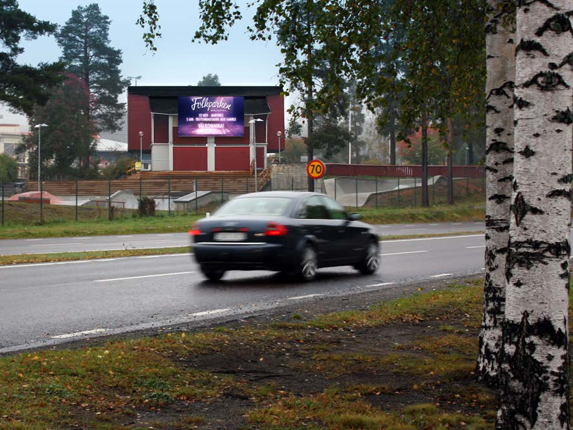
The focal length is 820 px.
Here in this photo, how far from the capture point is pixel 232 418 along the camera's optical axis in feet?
17.9

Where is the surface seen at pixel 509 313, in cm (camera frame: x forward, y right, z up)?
(436, 119, -53)

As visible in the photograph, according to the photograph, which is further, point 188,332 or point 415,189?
point 415,189

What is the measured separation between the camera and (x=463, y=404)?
601cm

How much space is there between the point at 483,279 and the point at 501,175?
26.9 feet

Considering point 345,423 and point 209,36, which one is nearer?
point 345,423

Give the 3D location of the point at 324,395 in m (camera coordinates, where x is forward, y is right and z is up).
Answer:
(6.00, 0.28, -1.32)

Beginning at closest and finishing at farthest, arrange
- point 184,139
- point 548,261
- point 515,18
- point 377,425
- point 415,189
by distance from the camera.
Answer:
point 548,261 → point 377,425 → point 515,18 → point 415,189 → point 184,139

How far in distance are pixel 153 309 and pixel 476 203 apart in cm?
5116

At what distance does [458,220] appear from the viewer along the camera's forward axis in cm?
4768

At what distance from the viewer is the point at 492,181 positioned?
6506 millimetres

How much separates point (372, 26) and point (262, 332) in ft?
11.4

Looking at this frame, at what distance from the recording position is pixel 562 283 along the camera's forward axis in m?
4.25

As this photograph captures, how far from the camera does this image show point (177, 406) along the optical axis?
5.72m

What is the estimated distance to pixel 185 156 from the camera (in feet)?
255

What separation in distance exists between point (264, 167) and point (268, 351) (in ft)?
224

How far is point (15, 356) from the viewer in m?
6.93

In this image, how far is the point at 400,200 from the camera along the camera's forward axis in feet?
197

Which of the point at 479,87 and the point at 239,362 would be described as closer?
the point at 239,362

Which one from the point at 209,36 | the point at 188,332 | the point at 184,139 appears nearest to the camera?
the point at 188,332

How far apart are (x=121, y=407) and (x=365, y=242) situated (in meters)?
10.8

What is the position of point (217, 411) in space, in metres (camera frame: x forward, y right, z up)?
(5.62, -0.48, -1.35)

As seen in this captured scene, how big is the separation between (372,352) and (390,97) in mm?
2962
